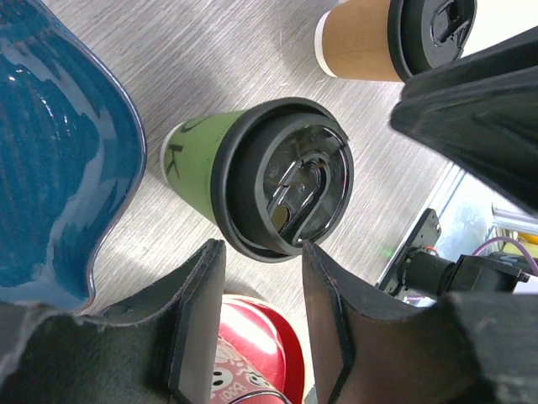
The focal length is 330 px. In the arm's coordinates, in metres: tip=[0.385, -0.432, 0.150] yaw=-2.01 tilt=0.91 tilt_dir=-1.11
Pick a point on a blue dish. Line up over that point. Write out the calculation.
Blue dish: at (73, 140)
Going straight down, the gripper lands at: (241, 235)
Gap right in the image ~ -0.054 m
Gap up in the image ~ 0.044 m
Image right, in the arm's axes = (cos(yaw), sin(yaw)) = (cos(-2.01), sin(-2.01)) = (-0.425, -0.905)
Image up, in the arm's axes = (-sin(yaw), cos(yaw)) = (0.905, -0.425)
Move = gap right * image right + gap up * image up = -0.054 * (-0.425, -0.905) + 0.044 * (0.905, -0.425) = (0.063, 0.030) m
Target = tip + move = (0.385, -0.432) + (0.063, 0.030) = (0.448, -0.402) m
Length of the move = sqrt(0.063**2 + 0.030**2) = 0.070 m
Lined up before moving (within 0.02 m)? 0.070 >= 0.02, so no
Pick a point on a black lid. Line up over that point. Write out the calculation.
Black lid: at (290, 185)
Going straight down, the gripper lands at: (241, 235)
Gap right in the image ~ 0.024 m
Gap up in the image ~ 0.024 m
Image right, in the arm's axes = (cos(yaw), sin(yaw)) = (cos(-2.01), sin(-2.01)) = (-0.425, -0.905)
Image up, in the arm's axes = (-sin(yaw), cos(yaw)) = (0.905, -0.425)
Move = gap right * image right + gap up * image up = 0.024 * (-0.425, -0.905) + 0.024 * (0.905, -0.425) = (0.012, -0.032) m
Target = tip + move = (0.385, -0.432) + (0.012, -0.032) = (0.397, -0.464) m
Length of the move = sqrt(0.012**2 + (-0.032)**2) = 0.034 m
Lined up before moving (within 0.02 m)? 0.034 >= 0.02, so no
